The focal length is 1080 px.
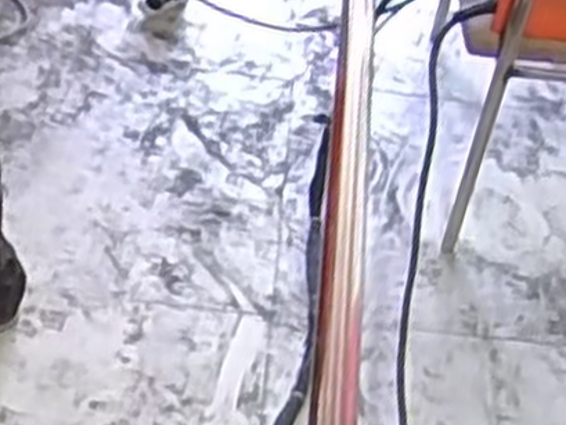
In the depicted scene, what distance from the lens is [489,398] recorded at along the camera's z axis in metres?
1.67

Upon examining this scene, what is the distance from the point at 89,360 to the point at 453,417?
1.872 ft

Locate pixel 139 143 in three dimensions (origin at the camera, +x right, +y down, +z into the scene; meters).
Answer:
(-0.261, -0.126, 1.992)

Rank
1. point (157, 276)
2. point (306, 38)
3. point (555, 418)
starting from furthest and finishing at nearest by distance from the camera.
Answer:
point (306, 38), point (157, 276), point (555, 418)

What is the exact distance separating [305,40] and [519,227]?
0.60 metres

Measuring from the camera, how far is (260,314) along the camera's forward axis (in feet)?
5.82

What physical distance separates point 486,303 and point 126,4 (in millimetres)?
1008

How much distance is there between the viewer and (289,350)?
1.73 m

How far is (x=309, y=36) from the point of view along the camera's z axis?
2175 millimetres

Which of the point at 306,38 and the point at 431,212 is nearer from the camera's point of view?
the point at 431,212

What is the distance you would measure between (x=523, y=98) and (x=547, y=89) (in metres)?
0.06

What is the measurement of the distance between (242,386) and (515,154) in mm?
704

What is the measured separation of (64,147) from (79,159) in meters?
0.05

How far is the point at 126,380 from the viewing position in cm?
168.3

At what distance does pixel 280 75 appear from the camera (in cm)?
214.4

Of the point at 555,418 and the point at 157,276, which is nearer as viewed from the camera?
the point at 555,418

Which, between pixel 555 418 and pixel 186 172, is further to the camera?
pixel 186 172

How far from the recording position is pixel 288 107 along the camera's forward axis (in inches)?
81.01

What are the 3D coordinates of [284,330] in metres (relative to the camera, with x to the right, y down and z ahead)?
(0.003, 0.192, 1.762)

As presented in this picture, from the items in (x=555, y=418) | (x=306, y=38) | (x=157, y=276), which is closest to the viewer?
(x=555, y=418)

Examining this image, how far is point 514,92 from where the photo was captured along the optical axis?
2.04 meters

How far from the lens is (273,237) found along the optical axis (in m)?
1.88

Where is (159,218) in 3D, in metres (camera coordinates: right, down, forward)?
(-0.216, 0.010, 1.922)
